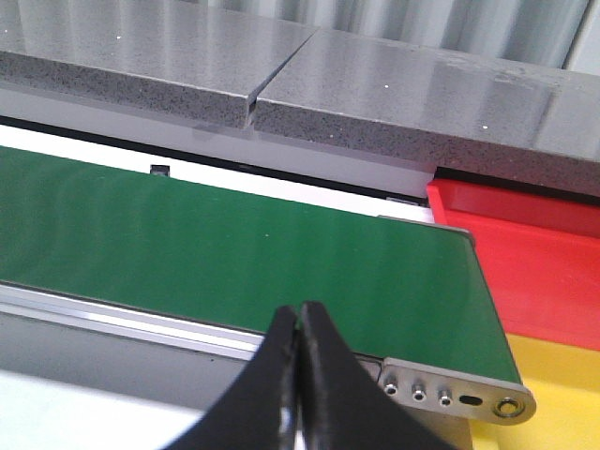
Prompt: In this picture, how far from the camera is point (432,292)? Report lengths in cm.
Response: 29.9 cm

Prompt: How far does point (575,255) lie from the point of view of this shot? Report lengths in cm.
Response: 49.9 cm

Prompt: am i right that point (97,260) is further from camera than point (462,135)
Return a boolean.
Response: false

Prompt: Need depth of point (46,179) from the camera. Report lengths in cm.
Response: 34.9 cm

Prompt: Range to point (378,103)? Report lengths in cm.
Response: 55.7 cm

Prompt: So how far away from us is point (37,150) in this picture? Report lengths in cm.
Response: 54.2 cm

